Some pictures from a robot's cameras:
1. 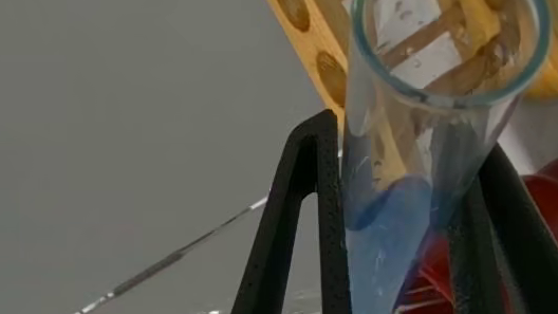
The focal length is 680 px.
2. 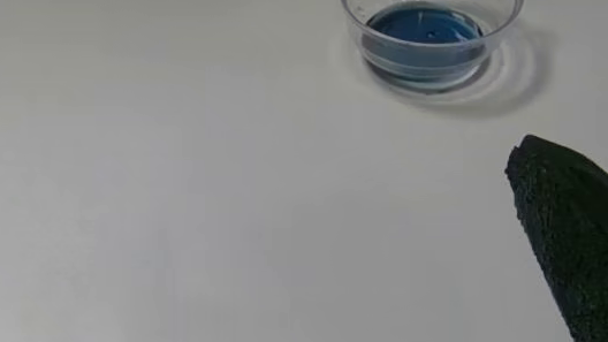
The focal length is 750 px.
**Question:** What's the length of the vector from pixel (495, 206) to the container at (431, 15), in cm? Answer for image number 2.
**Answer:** 13.1

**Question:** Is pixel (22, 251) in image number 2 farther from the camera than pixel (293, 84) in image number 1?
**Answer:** no

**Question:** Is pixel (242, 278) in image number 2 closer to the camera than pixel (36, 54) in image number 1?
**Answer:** yes

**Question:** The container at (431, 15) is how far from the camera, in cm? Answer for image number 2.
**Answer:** 43.2

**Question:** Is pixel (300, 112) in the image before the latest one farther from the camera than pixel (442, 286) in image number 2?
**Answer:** yes

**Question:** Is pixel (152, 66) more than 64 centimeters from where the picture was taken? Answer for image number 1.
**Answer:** no

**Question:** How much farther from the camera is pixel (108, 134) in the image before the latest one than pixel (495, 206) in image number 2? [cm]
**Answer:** 6.6

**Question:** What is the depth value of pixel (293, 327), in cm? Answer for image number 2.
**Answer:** 31.0

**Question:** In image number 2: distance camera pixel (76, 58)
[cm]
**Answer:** 41.8

